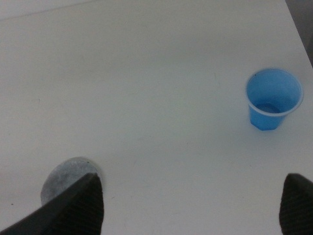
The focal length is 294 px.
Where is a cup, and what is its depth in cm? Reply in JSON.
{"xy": [273, 98], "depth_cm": 42.6}
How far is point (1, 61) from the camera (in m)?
0.566
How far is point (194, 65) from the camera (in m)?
0.498
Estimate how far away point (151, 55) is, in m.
0.521
